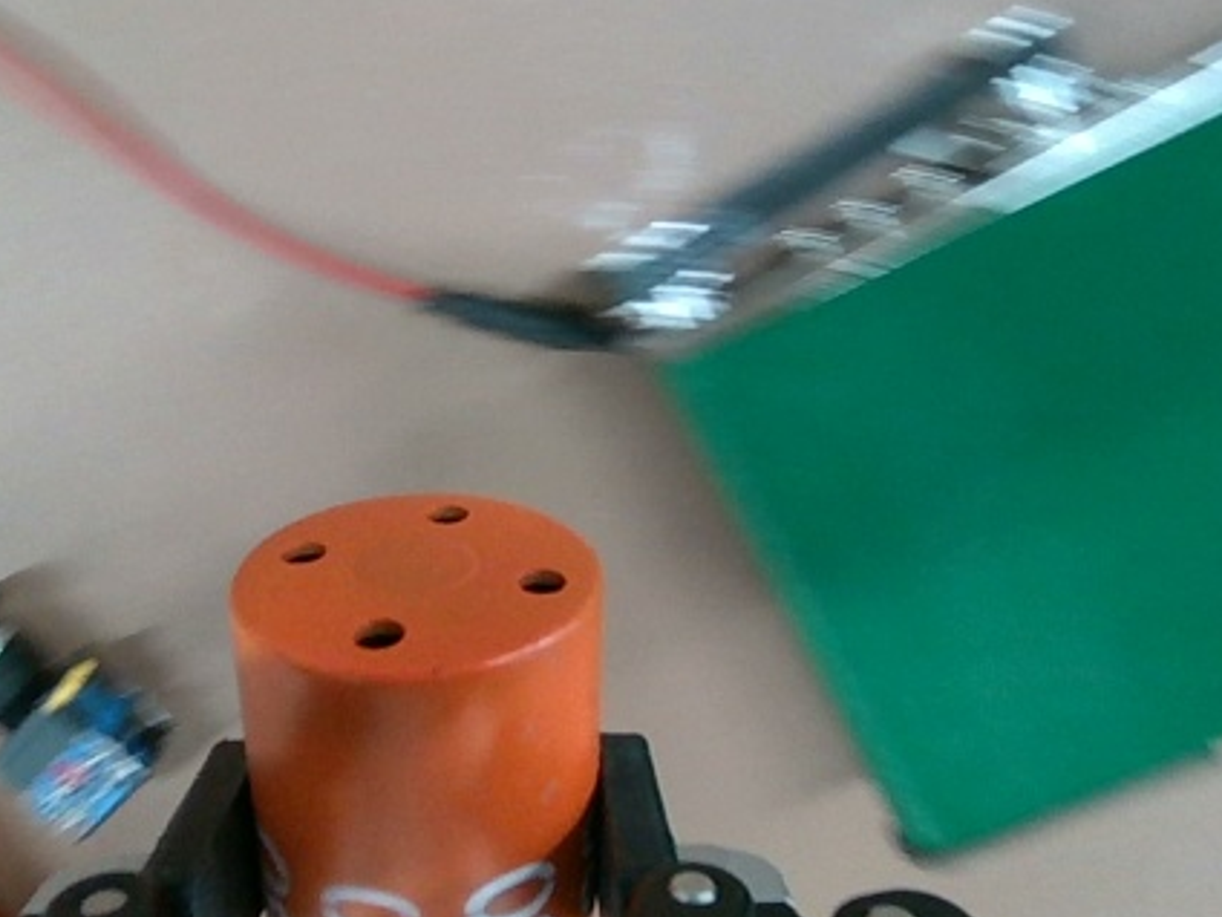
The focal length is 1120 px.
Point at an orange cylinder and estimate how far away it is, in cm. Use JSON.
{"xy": [419, 635], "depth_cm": 12.1}
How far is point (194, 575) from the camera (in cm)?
35.2
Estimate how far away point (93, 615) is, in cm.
35.8
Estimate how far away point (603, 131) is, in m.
0.307
